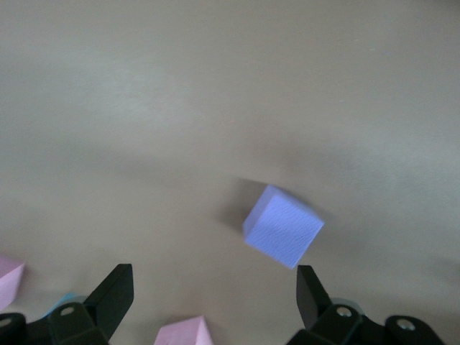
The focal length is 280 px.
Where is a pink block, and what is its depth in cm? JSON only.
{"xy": [189, 332], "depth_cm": 34.8}
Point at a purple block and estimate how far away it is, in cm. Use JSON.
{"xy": [282, 226], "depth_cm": 28.9}
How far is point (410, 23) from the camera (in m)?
0.31
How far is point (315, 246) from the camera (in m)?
0.35
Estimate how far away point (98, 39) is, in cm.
32.1
